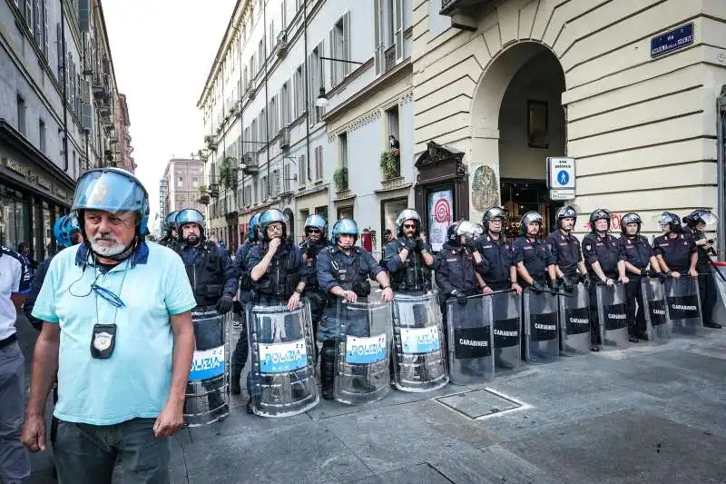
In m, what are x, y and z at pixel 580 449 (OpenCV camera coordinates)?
(1.70, 1.62, 3.71)

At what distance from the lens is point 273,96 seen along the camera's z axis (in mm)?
30172

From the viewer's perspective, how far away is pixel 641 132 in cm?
841

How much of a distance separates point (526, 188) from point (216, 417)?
12.5 meters

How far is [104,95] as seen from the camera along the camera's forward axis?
3338 cm

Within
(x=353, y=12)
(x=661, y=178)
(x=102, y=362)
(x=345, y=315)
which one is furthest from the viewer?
(x=353, y=12)

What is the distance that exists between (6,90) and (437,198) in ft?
36.7

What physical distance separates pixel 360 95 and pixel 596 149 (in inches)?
392

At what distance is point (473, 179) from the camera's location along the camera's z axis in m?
12.1

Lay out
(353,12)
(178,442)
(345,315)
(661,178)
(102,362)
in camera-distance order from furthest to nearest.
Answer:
(353,12), (661,178), (345,315), (178,442), (102,362)

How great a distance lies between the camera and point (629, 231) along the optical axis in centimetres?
777

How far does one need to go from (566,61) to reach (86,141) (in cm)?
2577

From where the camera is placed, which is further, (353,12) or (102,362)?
(353,12)

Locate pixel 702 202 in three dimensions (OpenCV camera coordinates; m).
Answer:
(5.47, -0.63, 7.67)

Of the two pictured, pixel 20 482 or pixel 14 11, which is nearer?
pixel 20 482

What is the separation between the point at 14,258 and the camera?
329 centimetres

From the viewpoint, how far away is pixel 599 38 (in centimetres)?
905

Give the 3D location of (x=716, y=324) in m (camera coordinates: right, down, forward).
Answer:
(5.85, 1.37, 7.88)

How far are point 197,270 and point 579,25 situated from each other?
8757 mm

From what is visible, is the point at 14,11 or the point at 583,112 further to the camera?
the point at 14,11

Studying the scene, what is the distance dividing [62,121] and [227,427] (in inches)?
771

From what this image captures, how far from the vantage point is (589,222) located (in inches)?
342

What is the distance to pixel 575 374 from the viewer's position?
5625 millimetres
